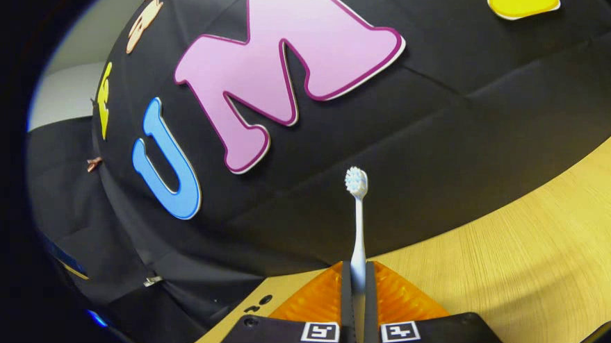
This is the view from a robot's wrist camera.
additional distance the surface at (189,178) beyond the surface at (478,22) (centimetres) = 32.3
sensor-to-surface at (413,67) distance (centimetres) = 22.2
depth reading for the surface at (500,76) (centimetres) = 17.5
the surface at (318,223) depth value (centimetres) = 41.3
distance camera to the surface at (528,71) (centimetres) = 14.8
